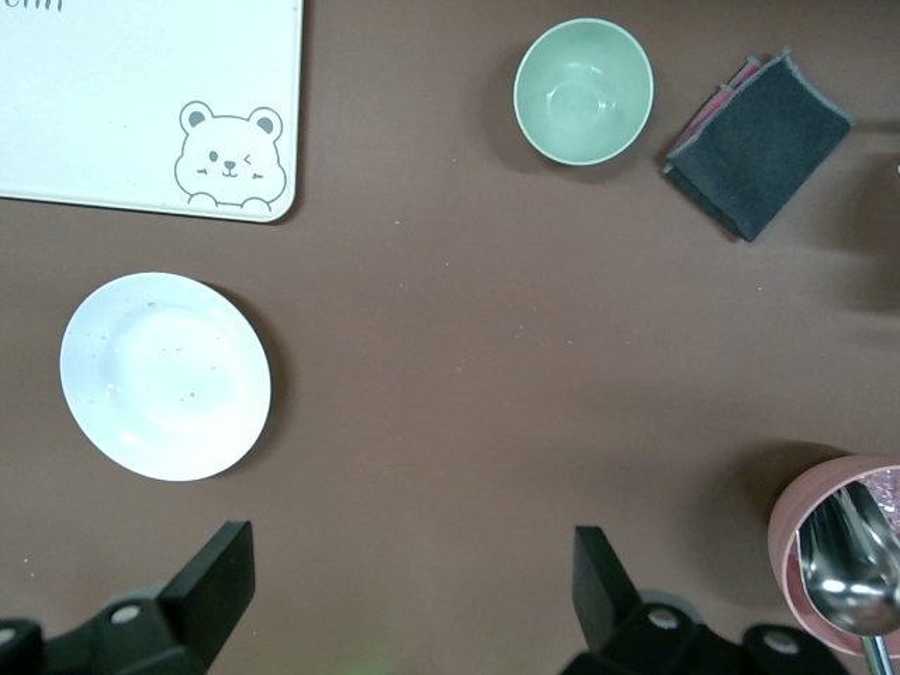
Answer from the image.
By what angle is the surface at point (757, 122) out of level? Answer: approx. 5 deg
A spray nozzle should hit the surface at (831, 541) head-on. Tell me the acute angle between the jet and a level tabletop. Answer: approx. 86 deg
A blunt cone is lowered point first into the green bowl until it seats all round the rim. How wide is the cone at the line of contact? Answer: approx. 109 millimetres
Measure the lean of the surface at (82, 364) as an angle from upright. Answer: approx. 64 deg
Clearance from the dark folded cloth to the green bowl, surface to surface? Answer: approx. 42 millimetres
